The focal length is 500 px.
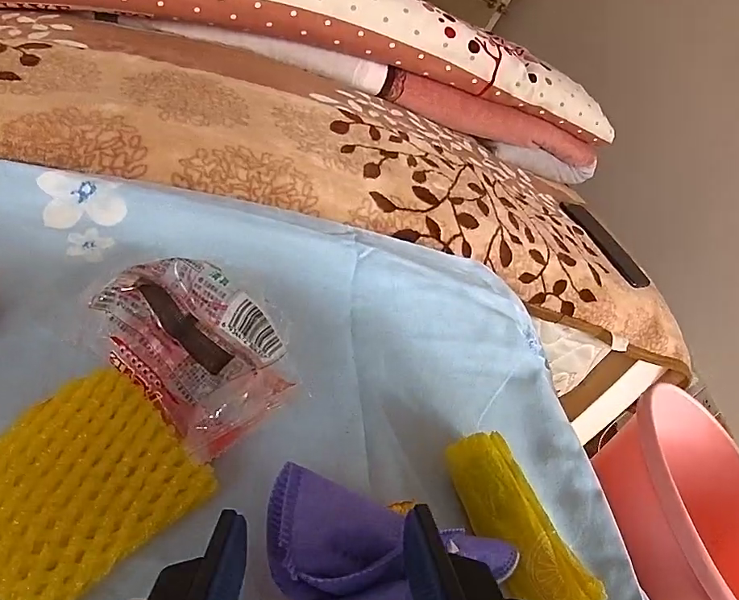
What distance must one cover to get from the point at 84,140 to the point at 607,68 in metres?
2.02

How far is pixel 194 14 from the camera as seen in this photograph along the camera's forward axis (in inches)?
17.05

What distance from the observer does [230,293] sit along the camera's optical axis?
0.18 metres

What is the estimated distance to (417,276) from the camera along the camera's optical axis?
0.943ft

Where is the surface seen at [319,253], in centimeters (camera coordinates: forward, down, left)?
(26.4, -2.5, 2.6)

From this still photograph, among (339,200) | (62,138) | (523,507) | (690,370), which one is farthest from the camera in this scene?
(690,370)

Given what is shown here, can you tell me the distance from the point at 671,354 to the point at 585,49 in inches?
69.80

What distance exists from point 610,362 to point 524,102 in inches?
14.04

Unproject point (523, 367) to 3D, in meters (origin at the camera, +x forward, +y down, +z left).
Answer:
(0.289, 0.038, -0.093)

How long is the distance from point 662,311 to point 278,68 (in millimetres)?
554

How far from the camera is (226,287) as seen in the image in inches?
7.10

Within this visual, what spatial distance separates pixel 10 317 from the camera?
0.15m

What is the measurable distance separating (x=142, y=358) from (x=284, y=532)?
83 mm

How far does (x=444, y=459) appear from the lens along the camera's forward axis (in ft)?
0.70

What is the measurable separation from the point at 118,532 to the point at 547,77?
0.68 metres

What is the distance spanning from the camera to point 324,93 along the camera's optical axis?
47.5 centimetres

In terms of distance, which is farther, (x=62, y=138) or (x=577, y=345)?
(x=577, y=345)

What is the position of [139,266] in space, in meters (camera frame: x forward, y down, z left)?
(0.175, -0.015, 0.086)

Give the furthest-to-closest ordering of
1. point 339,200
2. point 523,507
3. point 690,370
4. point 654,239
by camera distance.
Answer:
point 654,239, point 690,370, point 339,200, point 523,507

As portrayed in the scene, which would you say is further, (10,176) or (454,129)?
(454,129)

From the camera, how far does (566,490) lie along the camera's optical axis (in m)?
0.23

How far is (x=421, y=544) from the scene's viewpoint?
0.316ft

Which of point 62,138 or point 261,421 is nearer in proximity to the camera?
point 261,421
